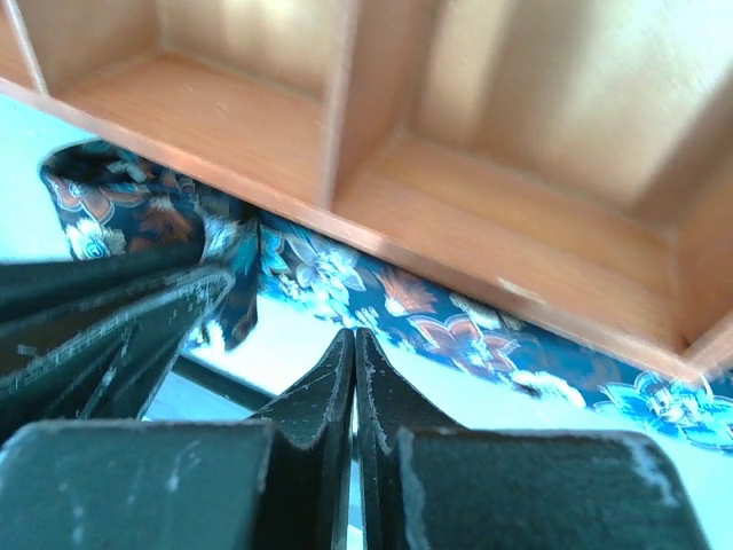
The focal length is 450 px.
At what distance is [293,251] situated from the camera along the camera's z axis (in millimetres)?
172

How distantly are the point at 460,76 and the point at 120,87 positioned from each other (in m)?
0.095

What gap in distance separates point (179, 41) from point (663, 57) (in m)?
0.137

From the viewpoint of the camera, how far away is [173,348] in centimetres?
15.4

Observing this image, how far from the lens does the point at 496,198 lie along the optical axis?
11.8 centimetres

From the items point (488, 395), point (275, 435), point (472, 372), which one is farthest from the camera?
point (488, 395)

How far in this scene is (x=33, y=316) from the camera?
126 millimetres

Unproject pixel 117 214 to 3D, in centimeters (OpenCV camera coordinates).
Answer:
(-8.7, -2.2, 15.6)

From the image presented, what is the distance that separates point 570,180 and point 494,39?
0.042m

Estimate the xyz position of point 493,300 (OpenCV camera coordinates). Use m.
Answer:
(0.028, 0.005, 0.100)

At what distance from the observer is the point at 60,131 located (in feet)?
0.677

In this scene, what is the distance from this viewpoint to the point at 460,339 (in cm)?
15.8

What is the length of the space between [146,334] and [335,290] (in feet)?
0.223

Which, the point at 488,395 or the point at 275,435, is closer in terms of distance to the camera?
the point at 275,435

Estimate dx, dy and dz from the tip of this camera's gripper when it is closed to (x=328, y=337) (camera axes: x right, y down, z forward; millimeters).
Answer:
(-15, 9, 76)

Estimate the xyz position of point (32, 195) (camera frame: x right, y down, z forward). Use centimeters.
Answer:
(-19.3, -4.8, 25.6)

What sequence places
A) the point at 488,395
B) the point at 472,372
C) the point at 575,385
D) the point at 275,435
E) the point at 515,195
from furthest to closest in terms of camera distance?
1. the point at 488,395
2. the point at 472,372
3. the point at 575,385
4. the point at 515,195
5. the point at 275,435

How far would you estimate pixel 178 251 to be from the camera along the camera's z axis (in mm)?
153

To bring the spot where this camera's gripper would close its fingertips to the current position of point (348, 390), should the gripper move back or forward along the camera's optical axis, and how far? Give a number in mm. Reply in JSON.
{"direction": "back", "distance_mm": 56}

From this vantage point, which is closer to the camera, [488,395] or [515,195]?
[515,195]

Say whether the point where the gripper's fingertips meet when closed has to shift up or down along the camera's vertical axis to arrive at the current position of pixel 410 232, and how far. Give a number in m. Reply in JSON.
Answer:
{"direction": "up", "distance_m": 0.031}

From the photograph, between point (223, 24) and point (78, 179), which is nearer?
point (223, 24)

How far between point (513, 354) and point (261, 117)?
11.1cm

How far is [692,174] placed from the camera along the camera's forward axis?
10.8 centimetres

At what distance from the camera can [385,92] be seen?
103mm

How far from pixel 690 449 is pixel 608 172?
4.93 inches

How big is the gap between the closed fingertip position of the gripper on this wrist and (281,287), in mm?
58
